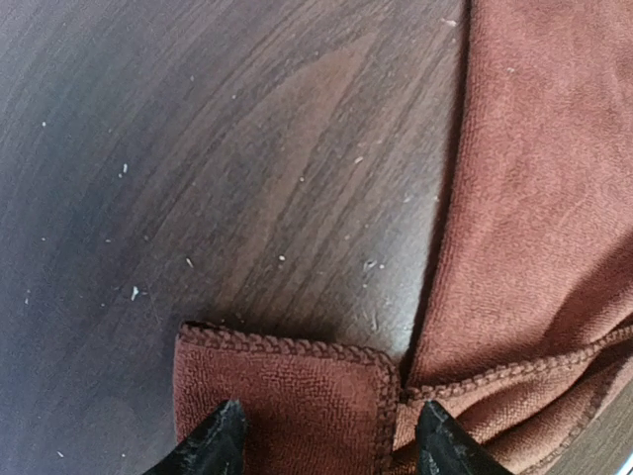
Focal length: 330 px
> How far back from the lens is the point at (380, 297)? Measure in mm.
113
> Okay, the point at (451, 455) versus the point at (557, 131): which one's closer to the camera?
point at (451, 455)
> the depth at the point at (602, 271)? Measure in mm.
113
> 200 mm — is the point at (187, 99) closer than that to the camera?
Yes.
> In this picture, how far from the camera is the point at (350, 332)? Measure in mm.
114
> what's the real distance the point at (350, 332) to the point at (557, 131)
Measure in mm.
117
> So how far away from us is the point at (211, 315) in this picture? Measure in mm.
113
